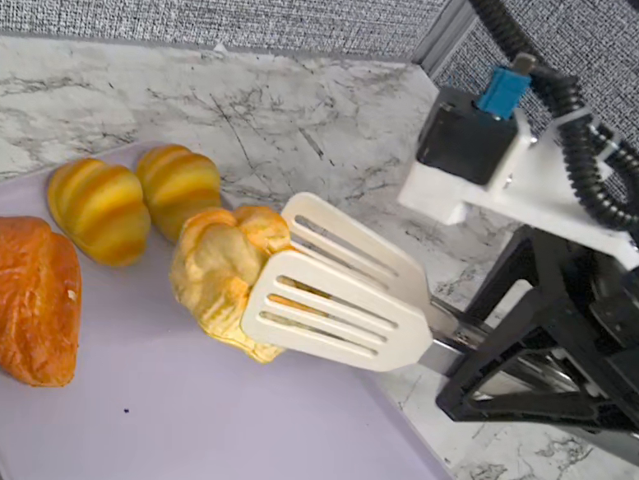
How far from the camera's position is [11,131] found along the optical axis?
1.396 ft

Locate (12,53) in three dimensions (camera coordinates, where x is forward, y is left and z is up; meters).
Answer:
(0.478, 0.293, 0.170)

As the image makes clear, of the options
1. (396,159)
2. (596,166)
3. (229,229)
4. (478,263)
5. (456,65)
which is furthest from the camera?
(456,65)

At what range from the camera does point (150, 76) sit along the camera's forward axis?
0.563m

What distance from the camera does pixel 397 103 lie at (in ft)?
2.578

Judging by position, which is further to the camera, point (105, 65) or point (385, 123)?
point (385, 123)

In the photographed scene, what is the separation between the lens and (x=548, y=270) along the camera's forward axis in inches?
10.84

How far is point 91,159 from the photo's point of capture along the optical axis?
39.4cm

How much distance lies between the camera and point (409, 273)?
328 millimetres

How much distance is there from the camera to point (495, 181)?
0.257 metres

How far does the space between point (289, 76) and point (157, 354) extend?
421 millimetres

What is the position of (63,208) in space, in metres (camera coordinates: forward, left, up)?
(0.379, 0.189, 0.022)

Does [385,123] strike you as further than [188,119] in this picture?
Yes

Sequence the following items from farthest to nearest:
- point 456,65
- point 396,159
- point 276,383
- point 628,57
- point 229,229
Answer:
1. point 456,65
2. point 628,57
3. point 396,159
4. point 276,383
5. point 229,229

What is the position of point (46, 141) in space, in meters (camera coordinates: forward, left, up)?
(0.440, 0.236, 0.082)

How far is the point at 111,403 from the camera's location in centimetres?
33.7

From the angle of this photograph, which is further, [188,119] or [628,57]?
[628,57]

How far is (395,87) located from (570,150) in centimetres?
57.6

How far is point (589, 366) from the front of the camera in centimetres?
25.5

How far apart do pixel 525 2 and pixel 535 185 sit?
667mm

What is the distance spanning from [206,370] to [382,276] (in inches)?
5.72

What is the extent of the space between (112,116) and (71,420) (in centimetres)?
28.7

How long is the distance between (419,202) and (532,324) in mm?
65
